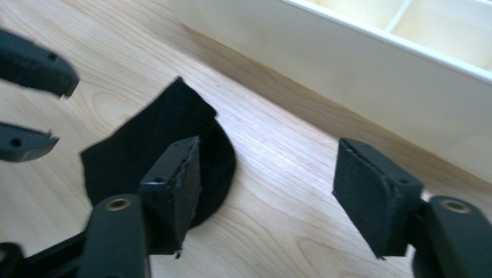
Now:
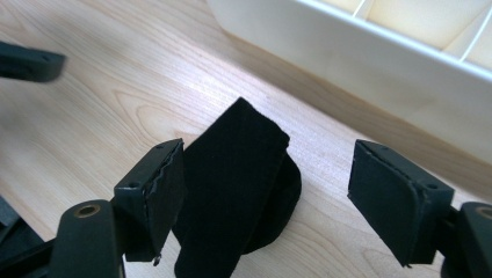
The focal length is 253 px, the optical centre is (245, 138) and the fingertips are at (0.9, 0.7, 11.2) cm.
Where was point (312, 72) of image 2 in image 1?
[261, 62]
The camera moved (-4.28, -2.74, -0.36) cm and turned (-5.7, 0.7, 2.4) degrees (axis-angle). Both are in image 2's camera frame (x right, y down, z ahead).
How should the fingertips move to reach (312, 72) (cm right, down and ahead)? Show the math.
In image 1: (261, 62)
Lens distortion: small
Without the rotation = (261, 62) rotated by (5.7, -0.7, -2.4) degrees = (255, 33)
Parallax in x = 255 − 312 = -57 px
Pixels from centre = 255 − 245 = 10 px
Depth = (focal length × move right − pixels from centre × move ahead) / parallax = (253 × (-4.28) − 10 × (-0.36)) / (-57) = (-1082.84 − (-3.6)) / (-57) = -1079.24 / (-57) = 18.9 cm
Right of the camera = (x − centre x) × depth / focal length = (312 − 245) × 18.9 / 253 = 5.0 cm
Down from the camera = (y − centre y) × depth / focal length = (72 − 138) × 18.9 / 253 = -4.9 cm
Offset = (right, down, depth) − fingertips = (5.0, -4.9, 18.9) − (0.9, 0.7, 11.2) = (4.1, -5.6, 7.7) cm
If I closed now, would that point be between the fingertips? no
